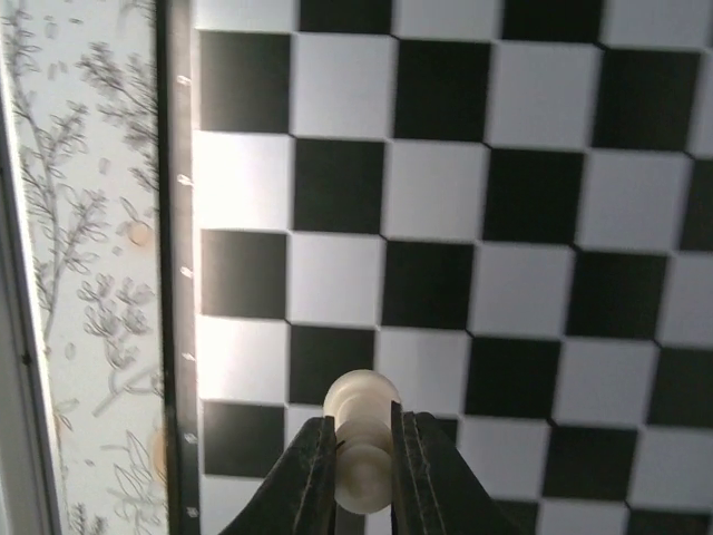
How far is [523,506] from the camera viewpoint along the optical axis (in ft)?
0.576

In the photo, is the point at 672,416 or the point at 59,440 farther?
the point at 59,440

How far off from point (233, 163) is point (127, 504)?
0.508 feet

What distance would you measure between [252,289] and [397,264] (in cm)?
5.1

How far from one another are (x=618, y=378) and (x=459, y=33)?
0.418 ft

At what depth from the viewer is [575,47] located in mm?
148

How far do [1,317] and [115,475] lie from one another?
82 millimetres

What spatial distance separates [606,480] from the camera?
17.2 centimetres

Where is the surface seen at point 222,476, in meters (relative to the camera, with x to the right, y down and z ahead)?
(-0.051, 0.079, 0.181)

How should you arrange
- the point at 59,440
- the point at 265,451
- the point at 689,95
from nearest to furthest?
the point at 689,95 → the point at 265,451 → the point at 59,440

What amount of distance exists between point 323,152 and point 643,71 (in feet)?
0.340

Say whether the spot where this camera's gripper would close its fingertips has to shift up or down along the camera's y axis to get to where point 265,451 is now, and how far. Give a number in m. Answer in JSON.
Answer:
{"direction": "down", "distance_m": 0.034}

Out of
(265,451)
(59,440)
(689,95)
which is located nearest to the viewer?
(689,95)

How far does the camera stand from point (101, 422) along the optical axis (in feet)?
0.650

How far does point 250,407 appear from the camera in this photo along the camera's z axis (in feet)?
0.574

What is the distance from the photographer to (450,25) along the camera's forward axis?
5.85 inches

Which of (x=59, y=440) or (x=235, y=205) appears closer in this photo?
(x=235, y=205)

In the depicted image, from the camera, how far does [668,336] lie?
161mm

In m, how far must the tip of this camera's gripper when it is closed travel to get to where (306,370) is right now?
0.079

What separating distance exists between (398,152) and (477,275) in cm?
4.9

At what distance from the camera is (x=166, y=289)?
16.9cm

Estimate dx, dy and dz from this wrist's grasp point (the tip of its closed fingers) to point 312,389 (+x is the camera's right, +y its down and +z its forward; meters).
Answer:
(-0.019, 0.009, 0.077)

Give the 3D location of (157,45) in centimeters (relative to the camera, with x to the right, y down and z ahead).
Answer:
(-6.4, -7.2, 15.5)

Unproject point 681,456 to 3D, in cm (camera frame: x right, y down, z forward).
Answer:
(11.7, 6.8, 16.8)

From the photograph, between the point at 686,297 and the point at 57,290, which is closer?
the point at 686,297

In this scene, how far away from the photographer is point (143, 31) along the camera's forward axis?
0.558ft

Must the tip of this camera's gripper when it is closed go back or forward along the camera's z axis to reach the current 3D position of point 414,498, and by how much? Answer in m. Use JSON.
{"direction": "back", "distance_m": 0.030}
